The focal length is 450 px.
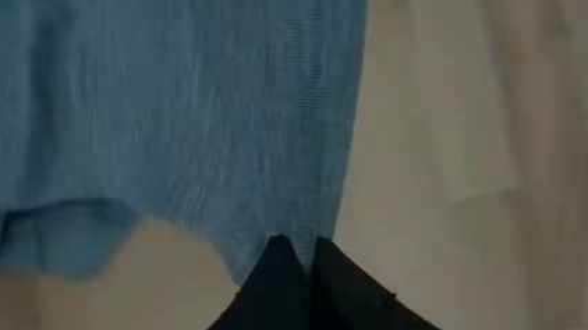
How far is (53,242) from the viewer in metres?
0.196

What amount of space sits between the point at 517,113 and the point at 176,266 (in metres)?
0.195

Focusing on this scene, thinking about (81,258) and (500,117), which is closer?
(81,258)

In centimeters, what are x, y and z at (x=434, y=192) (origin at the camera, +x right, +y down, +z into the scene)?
(7.1, 1.4, 23.3)

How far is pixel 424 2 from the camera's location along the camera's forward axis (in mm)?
249

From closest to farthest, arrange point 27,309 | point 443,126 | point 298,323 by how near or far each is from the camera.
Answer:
point 298,323 < point 27,309 < point 443,126

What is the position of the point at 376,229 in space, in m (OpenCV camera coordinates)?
(0.041, 0.032, 0.225)

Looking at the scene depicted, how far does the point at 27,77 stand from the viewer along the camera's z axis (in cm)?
18.9

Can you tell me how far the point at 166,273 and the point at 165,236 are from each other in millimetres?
17

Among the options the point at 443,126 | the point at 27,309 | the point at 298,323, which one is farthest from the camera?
the point at 443,126

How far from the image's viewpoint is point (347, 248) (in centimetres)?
22.2

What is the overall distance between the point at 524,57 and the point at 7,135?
0.863 ft

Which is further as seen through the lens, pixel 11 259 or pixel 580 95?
pixel 580 95

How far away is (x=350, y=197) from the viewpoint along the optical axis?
22.4 centimetres

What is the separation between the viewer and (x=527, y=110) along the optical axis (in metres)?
0.252

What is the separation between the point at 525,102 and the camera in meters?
0.253

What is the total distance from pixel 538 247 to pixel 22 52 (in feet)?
0.881

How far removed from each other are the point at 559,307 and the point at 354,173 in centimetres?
13.2

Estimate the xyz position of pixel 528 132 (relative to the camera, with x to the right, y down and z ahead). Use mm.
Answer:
(126, -17, 250)

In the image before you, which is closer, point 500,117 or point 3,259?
point 3,259

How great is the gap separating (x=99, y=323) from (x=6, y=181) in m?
0.074

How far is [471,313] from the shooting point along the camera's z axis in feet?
0.758

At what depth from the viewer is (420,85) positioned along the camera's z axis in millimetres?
239
